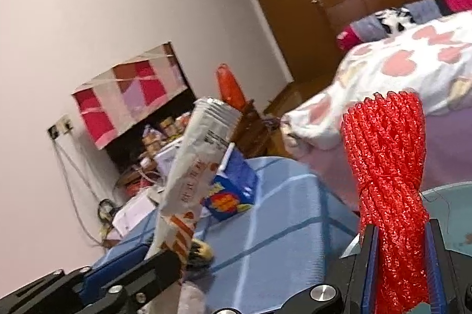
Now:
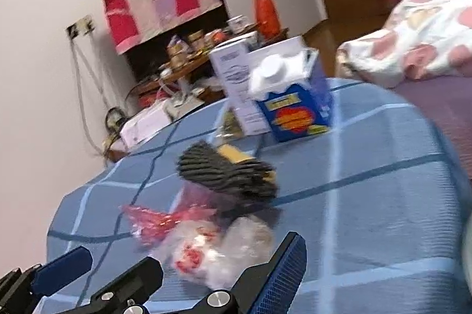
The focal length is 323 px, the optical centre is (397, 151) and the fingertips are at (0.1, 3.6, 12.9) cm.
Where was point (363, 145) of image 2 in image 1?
[270, 217]
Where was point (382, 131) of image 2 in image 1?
[284, 202]
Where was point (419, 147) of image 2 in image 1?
[306, 212]
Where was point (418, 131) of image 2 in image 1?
[307, 199]
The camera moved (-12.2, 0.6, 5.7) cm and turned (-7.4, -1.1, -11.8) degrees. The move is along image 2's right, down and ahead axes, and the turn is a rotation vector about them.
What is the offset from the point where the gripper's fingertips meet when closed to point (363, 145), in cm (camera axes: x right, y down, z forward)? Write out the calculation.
Same point in image 1: (270, 217)
Lens distortion: too large to triangulate
Depth ≈ 31.8 cm
Right of the camera = (x − centre x) × depth ÷ focal length = (363 − 397) × 31.8 ÷ 323 = -3.3 cm
Down from the camera = (y − centre y) × depth ÷ focal length = (145 − 151) × 31.8 ÷ 323 = -0.6 cm
From the fingertips = (right, down, depth) − fingertips = (-3.3, -0.6, 31.8) − (0.1, 3.6, 12.9) = (-3.4, -4.2, 18.9) cm
Would closing now pinch that exact spot? no
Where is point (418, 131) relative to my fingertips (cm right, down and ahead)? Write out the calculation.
Same point in image 1: (307, 199)
Lens distortion: small
Without the rotation = (307, 199) rotated by (7.4, 1.1, 11.8) degrees = (311, 139)
Parallax in x = 311 − 418 = -107 px
Pixels from centre = 311 − 397 = -86 px
Depth = (focal length × move right − pixels from centre × move ahead) ÷ parallax = (323 × (-12.2) − (-86) × 5.7) ÷ (-107) = (-3940.6 − (-490.2)) ÷ (-107) = -3450.4 ÷ (-107) = 32.2 cm
Right of the camera = (x − centre x) × depth ÷ focal length = (418 − 397) × 32.2 ÷ 323 = 2.1 cm
Down from the camera = (y − centre y) × depth ÷ focal length = (131 − 151) × 32.2 ÷ 323 = -2.0 cm
From the fingertips = (right, down, depth) − fingertips = (2.1, -2.0, 32.2) − (0.1, 3.6, 12.9) = (2.0, -5.6, 19.3) cm
Would closing now pinch that exact spot? no
